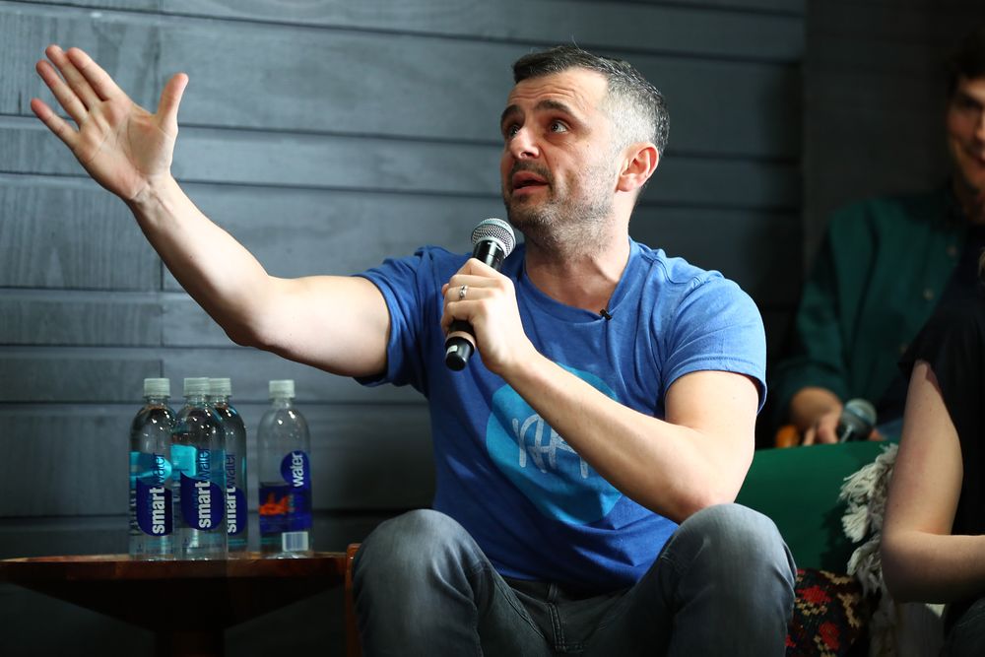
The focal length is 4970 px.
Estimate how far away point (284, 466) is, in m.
5.994
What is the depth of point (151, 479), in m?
5.890
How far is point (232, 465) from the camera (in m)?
5.980
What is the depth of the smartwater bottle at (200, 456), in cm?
590.9
